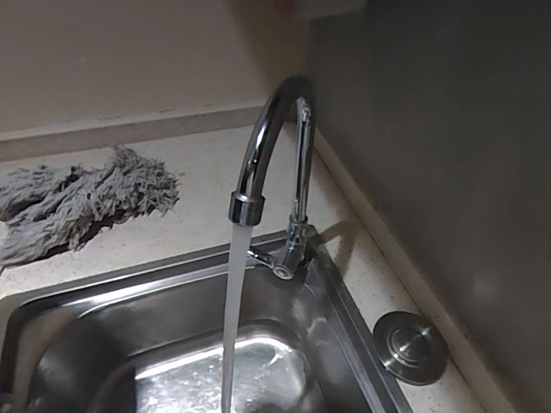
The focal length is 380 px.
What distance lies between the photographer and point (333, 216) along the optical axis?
0.61 meters

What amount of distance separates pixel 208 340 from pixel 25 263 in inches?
11.12

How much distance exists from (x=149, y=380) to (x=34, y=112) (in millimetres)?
491

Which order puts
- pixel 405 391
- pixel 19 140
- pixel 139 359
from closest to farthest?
pixel 405 391, pixel 139 359, pixel 19 140

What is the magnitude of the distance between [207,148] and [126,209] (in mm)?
206

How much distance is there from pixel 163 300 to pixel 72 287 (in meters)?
0.12

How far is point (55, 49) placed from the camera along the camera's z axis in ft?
2.19

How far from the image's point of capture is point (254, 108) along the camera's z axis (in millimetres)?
728

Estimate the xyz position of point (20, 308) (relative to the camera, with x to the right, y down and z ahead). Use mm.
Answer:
(-309, 124, 477)

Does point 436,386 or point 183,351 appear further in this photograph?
point 183,351

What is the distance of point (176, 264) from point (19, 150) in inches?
14.67

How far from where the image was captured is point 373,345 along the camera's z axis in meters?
0.45

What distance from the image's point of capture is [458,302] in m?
0.43

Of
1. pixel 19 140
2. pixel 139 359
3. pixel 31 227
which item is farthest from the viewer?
pixel 19 140

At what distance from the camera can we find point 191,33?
25.85 inches

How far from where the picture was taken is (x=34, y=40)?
66.9 cm

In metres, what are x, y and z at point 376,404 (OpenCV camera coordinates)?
(0.112, 0.221, 0.425)

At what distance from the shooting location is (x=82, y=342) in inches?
19.53

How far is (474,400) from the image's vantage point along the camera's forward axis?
0.41 m

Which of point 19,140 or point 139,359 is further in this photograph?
point 19,140

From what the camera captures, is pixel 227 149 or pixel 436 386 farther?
pixel 227 149

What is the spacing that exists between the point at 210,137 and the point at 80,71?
0.807 feet

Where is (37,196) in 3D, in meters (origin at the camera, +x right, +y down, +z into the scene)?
(-0.322, -0.014, 0.532)
